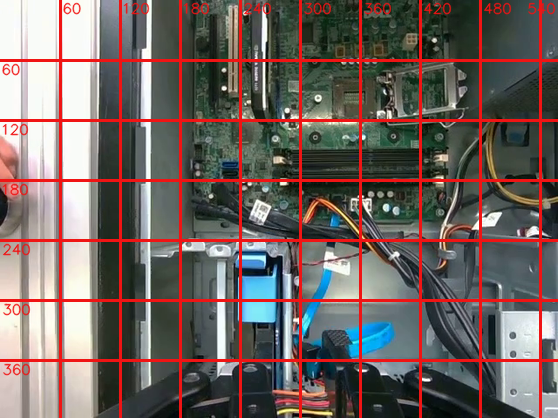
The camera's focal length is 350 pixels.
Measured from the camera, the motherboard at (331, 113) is 33.6 centimeters away.
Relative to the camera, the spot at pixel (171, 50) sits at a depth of 26.6 centimeters.
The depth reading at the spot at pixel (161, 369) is 25.3 centimeters.
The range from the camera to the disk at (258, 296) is 19.7 centimeters.
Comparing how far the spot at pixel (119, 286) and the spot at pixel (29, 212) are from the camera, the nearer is the spot at pixel (119, 286).
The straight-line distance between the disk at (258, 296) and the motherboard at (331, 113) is 21.0 centimeters.
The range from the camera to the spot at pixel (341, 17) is 33.7 centimeters.
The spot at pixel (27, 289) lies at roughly 37.3 centimeters from the camera.
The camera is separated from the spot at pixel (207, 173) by 34.2 centimeters.
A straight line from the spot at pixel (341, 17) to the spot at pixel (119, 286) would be 31.5 centimeters long.
